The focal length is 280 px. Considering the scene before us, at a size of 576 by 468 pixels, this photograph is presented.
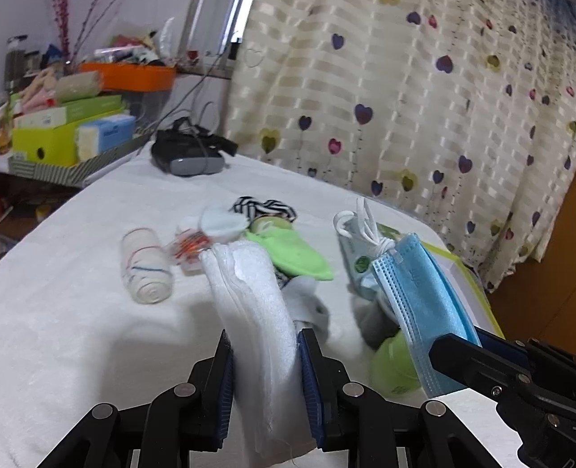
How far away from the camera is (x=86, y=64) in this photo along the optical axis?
1.747ft

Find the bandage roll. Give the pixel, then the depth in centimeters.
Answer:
(145,270), 21.4 centimeters

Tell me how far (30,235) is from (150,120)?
628 mm

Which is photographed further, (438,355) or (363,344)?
(363,344)

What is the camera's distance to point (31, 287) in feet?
0.605

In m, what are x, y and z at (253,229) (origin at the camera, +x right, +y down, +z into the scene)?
(-0.045, -0.006, 0.360)

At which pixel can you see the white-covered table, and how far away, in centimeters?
[42,319], 16.6 centimeters

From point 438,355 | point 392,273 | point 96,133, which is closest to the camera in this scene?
point 438,355

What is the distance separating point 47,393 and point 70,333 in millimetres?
61

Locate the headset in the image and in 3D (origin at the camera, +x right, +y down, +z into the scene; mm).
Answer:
[189, 152], at (-176, -154, 471)

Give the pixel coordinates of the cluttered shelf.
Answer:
(65, 140)

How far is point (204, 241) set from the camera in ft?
0.949

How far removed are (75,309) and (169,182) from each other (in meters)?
0.304

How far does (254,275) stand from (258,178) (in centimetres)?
47.7

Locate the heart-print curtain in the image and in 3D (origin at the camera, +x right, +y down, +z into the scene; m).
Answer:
(422, 95), at (0.420, -0.437, 0.706)

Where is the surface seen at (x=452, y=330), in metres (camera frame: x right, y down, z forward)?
(0.078, 0.042, 0.106)

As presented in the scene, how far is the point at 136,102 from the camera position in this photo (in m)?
0.655

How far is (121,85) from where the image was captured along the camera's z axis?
0.579 m

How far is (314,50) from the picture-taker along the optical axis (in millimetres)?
632

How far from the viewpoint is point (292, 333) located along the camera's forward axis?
0.107 meters

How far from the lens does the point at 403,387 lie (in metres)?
0.207

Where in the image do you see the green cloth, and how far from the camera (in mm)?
[292,253], 284 mm

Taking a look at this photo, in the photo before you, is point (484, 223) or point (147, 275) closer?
point (147, 275)
